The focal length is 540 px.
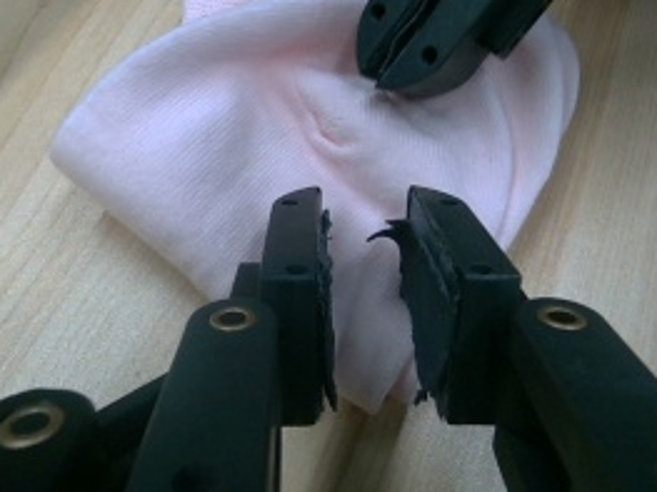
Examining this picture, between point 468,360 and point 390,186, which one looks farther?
point 390,186

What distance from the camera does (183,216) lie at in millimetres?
97

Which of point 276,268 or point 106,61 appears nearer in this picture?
point 276,268

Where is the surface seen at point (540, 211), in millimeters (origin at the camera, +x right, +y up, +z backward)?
(49, 8, -124)

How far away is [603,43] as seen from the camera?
0.149 metres

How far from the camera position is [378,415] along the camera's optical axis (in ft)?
0.333

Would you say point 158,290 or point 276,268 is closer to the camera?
point 276,268

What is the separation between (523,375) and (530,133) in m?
0.074

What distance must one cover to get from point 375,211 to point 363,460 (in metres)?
0.046

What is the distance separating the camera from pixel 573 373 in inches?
2.15

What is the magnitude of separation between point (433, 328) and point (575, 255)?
6.0 centimetres

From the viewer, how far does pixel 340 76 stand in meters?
0.107

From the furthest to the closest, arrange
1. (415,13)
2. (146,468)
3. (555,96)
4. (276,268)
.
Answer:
(555,96), (415,13), (276,268), (146,468)

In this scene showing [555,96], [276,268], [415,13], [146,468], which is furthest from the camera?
[555,96]

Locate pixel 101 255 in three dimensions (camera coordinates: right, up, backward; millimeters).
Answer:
(-49, -2, -117)

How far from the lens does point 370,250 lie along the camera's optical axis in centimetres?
9.9

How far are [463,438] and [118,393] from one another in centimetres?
6.6

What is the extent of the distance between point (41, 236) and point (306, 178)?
2.44 inches

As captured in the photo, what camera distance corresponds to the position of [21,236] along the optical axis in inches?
4.66

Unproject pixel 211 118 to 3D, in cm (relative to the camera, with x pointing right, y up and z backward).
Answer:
(-2.1, 2.3, -9.7)

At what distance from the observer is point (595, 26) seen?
0.501 feet

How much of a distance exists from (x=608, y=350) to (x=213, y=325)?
4.2 cm

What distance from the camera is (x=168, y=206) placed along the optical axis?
0.096 metres
